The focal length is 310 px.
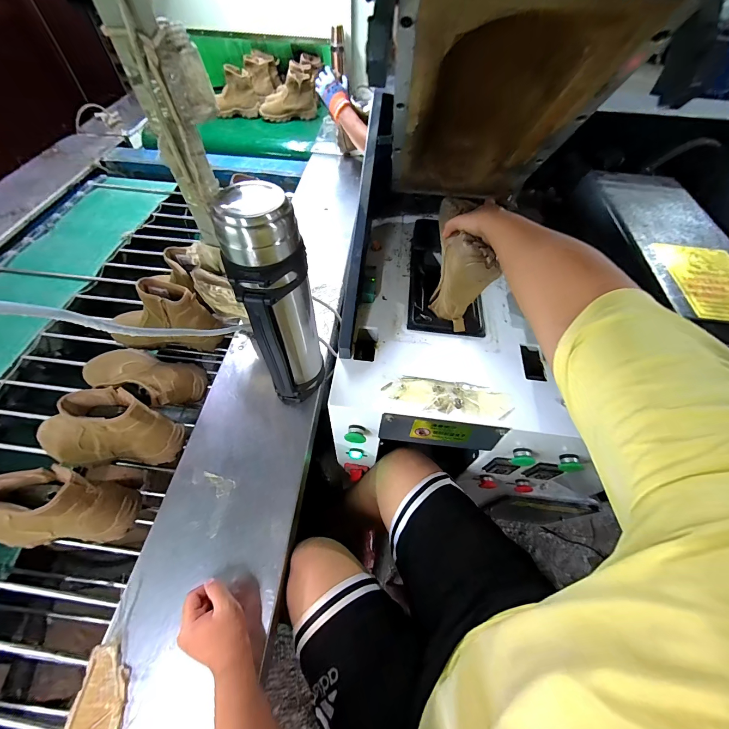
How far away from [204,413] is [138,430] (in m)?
0.118

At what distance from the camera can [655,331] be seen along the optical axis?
238mm

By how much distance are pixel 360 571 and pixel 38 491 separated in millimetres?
519

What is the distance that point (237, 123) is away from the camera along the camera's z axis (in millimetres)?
1488

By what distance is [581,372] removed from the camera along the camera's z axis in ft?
0.874

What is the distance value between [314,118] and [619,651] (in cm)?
192.0

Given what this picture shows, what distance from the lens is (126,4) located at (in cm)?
31.7

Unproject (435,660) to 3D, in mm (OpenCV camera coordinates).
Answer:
(97, 408, 426)

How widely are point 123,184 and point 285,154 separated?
0.655 m

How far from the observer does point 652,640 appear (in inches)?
6.41

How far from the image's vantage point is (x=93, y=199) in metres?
1.114

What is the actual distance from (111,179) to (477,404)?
1.576 m

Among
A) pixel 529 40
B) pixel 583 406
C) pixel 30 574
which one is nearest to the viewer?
pixel 583 406

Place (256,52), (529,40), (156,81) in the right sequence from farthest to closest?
(256,52) → (529,40) → (156,81)

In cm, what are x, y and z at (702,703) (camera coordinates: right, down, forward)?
(14.7, 14.8, 13.5)

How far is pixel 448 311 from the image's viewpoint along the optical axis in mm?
589

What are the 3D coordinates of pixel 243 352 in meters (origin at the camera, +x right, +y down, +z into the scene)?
(-0.289, -0.028, 0.738)

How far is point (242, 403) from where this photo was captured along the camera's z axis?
2.173 ft

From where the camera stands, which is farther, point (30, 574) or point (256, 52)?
point (256, 52)

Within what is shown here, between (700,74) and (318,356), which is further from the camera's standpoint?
(318,356)

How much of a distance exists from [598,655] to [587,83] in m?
0.571

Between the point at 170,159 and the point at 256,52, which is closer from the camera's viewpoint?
the point at 170,159

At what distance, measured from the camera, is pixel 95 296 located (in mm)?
874
